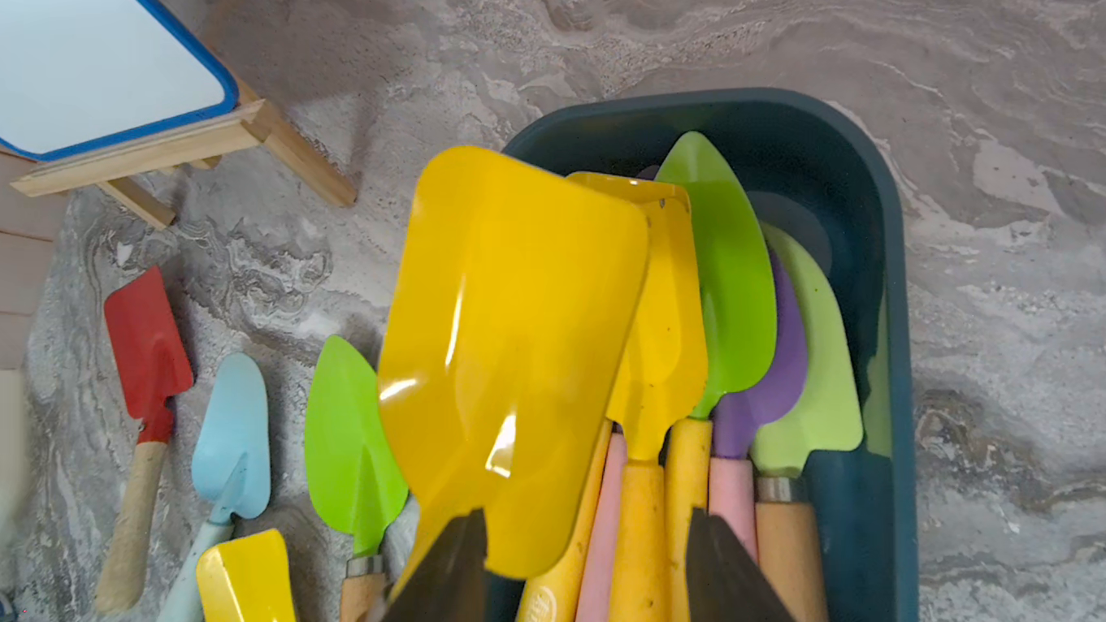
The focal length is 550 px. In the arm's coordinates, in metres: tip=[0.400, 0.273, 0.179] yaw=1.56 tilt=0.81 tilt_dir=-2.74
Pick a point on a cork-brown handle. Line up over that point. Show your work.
Cork-brown handle: at (120, 587)
Where the gripper would land: (728, 458)
Error right in the image ≈ -0.344 m
Error up in the image ≈ -0.082 m
Image right, in the arm's axes = (cos(yaw), sin(yaw)) = (cos(1.56), sin(1.56)) = (0.011, 1.000)
Image up, in the arm's axes = (-sin(yaw), cos(yaw)) = (-1.000, 0.011)
Move = error right × image right + error up × image up = -0.344 × (0.011, 1.000) + (-0.082) × (-1.000, 0.011) = (0.078, -0.345) m
Target = tip + move = (0.400, 0.273) + (0.078, -0.345) = (0.478, -0.072) m
Distance to move = √(0.078² + (-0.345)²) = 0.354 m
Lined up before moving (within 0.02 m)? 0.354 ≥ 0.02, so no
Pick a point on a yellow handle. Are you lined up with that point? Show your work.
Yellow handle: at (695, 431)
Where the gripper would land: (728, 458)
Error right in the image ≈ -0.012 m
Error up in the image ≈ 0.009 m
Image right, in the arm's axes = (cos(yaw), sin(yaw)) = (cos(1.56), sin(1.56)) = (0.011, 1.000)
Image up, in the arm's axes = (-sin(yaw), cos(yaw)) = (-1.000, 0.011)
Move = error right × image right + error up × image up = -0.012 × (0.011, 1.000) + 0.009 × (-1.000, 0.011) = (-0.009, -0.012) m
Target = tip + move = (0.400, 0.273) + (-0.009, -0.012) = (0.391, 0.261) m
Distance to move = √((-0.009)² + (-0.012)²) = 0.015 m
Lined up (within 0.02 m)? 0.015 < 0.02, so yes
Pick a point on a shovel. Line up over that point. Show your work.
Shovel: at (142, 330)
Where the gripper would land: (728, 458)
Error right in the image ≈ -0.408 m
Error up in the image ≈ 0.059 m
Image right, in the arm's axes = (cos(yaw), sin(yaw)) = (cos(1.56), sin(1.56)) = (0.011, 1.000)
Image up, in the arm's axes = (-sin(yaw), cos(yaw)) = (-1.000, 0.011)
Move = error right × image right + error up × image up = -0.408 × (0.011, 1.000) + 0.059 × (-1.000, 0.011) = (-0.063, -0.407) m
Target = tip + move = (0.400, 0.273) + (-0.063, -0.407) = (0.337, -0.134) m
Distance to move = √((-0.063)² + (-0.407)²) = 0.412 m
Lined up before moving (within 0.02 m)? 0.412 ≥ 0.02, so no
